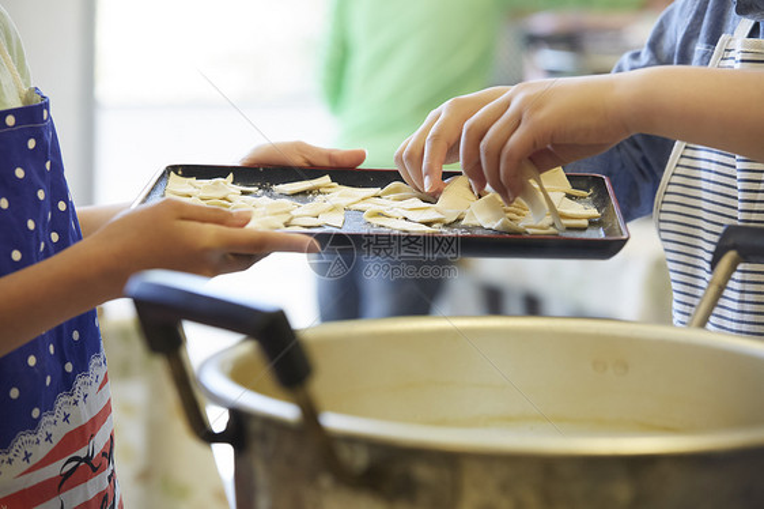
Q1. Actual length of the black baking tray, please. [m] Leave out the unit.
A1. 0.330

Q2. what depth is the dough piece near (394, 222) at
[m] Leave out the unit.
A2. 0.922

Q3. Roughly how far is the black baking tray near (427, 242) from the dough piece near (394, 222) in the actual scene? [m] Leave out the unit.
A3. 0.034

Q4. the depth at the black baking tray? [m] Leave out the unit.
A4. 0.902

